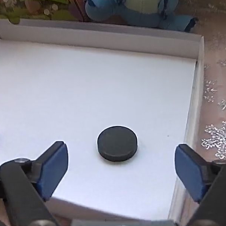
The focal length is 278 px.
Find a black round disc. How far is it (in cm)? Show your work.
Pixel: (117, 143)
Edges: (97, 144), (137, 144)
Size in pixels = 137 - 97 = 40 px
Real size ≈ 3.4 cm
Distance = focal length * real size / size in pixels = 278 * 3.4 / 40 = 23.6 cm
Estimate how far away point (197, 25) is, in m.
0.399
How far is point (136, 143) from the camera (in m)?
0.224
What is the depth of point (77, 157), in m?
0.222
